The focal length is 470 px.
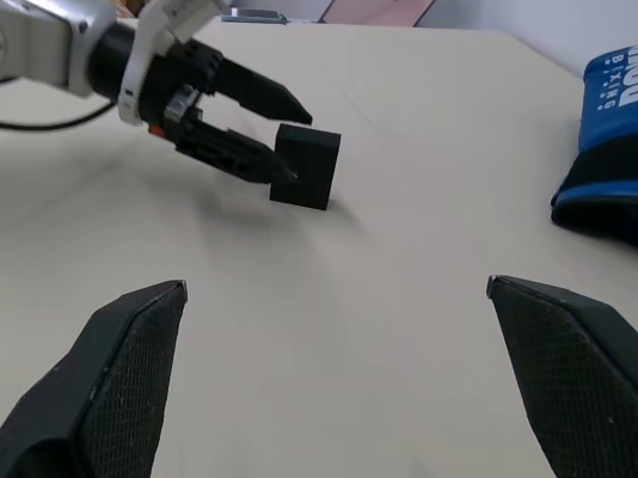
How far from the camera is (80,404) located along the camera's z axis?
57 millimetres

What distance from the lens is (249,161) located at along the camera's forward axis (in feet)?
1.002

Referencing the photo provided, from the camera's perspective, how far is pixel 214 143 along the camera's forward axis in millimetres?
299

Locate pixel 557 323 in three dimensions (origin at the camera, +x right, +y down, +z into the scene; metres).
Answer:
(0.040, 0.014, 0.080)

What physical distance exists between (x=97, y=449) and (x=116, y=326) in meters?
0.020

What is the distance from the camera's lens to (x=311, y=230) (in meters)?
0.354

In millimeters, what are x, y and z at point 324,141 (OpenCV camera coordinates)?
(3, -70, 341)

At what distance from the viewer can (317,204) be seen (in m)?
0.369

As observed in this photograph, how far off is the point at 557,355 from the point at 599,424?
1.3 centimetres

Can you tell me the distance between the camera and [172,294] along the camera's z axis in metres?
0.093

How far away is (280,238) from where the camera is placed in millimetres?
340

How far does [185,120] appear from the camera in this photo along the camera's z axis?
0.289 m

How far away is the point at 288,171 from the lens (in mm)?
317

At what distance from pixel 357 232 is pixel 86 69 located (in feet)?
0.709

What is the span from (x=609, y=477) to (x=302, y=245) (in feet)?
0.916

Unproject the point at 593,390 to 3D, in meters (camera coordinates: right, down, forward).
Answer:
(0.041, 0.022, 0.071)

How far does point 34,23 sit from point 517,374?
0.303m
